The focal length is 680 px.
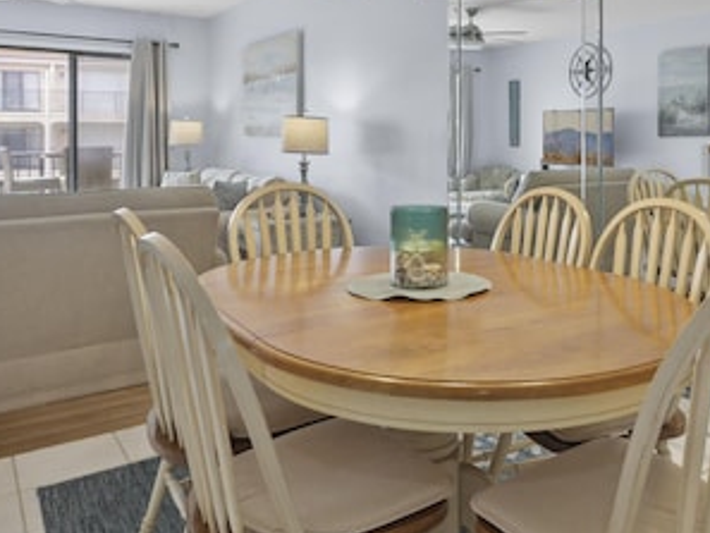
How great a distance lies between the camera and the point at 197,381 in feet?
3.83

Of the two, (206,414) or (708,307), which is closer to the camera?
(708,307)

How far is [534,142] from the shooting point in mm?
3371

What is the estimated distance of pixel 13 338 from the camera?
3.08 metres

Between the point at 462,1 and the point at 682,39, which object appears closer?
the point at 682,39

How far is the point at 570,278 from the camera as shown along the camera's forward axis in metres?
1.74

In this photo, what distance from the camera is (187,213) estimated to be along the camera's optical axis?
3254 mm

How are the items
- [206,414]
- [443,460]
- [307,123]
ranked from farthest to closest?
1. [307,123]
2. [443,460]
3. [206,414]

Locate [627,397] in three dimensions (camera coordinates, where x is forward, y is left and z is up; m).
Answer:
(1.10, -0.45, -0.21)

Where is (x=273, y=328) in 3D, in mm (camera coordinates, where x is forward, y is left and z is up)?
(1397, 146, -109)

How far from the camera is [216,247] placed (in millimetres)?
3379

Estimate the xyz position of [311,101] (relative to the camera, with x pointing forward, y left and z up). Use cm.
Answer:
(539, 32, 134)

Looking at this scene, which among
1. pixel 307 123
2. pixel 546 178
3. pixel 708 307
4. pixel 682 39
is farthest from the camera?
pixel 307 123

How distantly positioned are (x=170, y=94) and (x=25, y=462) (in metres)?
5.36

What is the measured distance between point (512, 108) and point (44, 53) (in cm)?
529

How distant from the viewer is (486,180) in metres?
3.69

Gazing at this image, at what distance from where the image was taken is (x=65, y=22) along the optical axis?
6.80m

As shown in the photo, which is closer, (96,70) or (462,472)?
(462,472)

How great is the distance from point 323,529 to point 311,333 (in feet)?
1.09

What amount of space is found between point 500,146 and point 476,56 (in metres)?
0.53

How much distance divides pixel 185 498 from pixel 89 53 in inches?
253

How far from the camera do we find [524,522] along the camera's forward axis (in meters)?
1.18

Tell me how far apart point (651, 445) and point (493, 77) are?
2907mm
